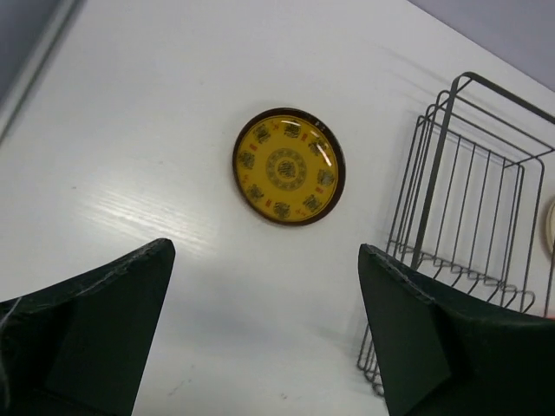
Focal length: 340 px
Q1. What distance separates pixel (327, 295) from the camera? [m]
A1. Roughly 0.441 m.

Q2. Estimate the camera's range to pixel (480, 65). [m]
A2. Roughly 0.565 m.

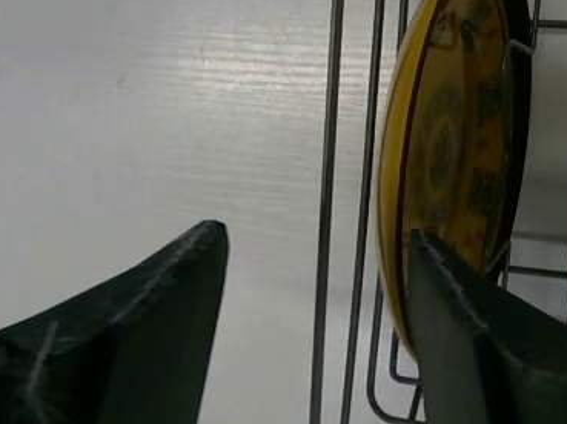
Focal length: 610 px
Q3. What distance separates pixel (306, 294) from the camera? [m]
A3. Roughly 0.318 m.

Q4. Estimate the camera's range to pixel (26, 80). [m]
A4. Roughly 0.343 m.

